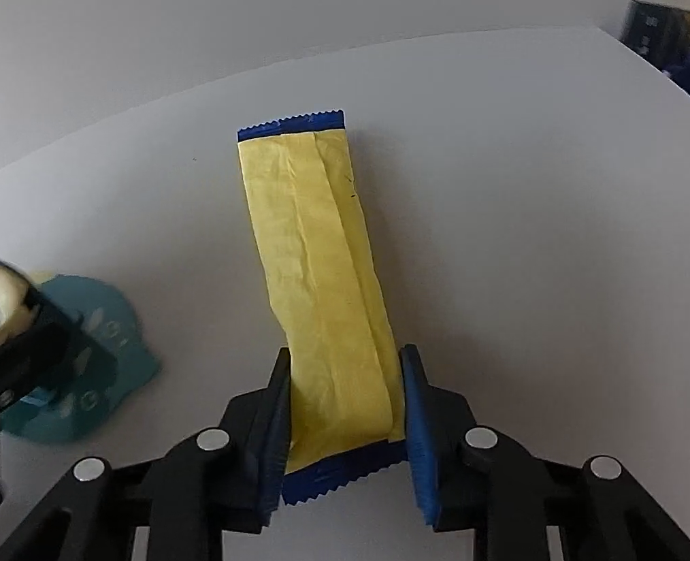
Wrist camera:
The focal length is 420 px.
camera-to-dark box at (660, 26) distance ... 31 centimetres
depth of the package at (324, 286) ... 12 centimetres
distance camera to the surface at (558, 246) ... 17 centimetres
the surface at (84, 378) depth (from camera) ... 13 centimetres
